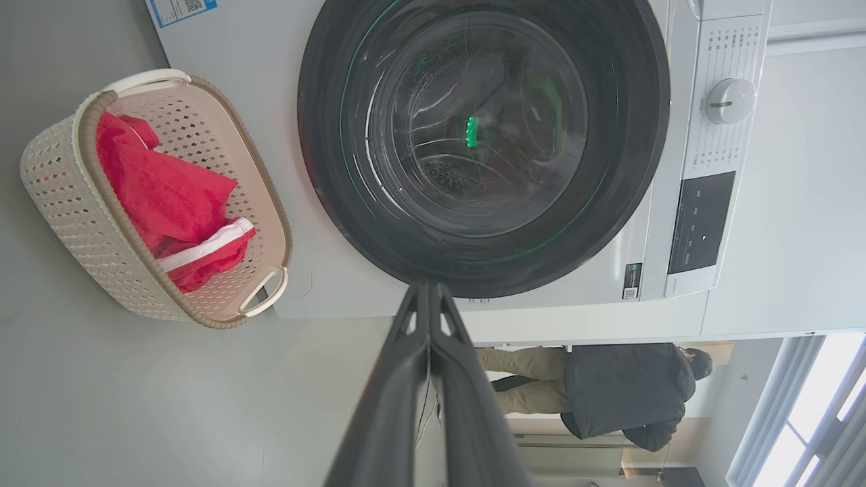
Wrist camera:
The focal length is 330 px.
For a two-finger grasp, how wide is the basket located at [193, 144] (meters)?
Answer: 0.232 meters
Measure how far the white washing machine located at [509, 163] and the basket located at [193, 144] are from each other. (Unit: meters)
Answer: 0.427 meters
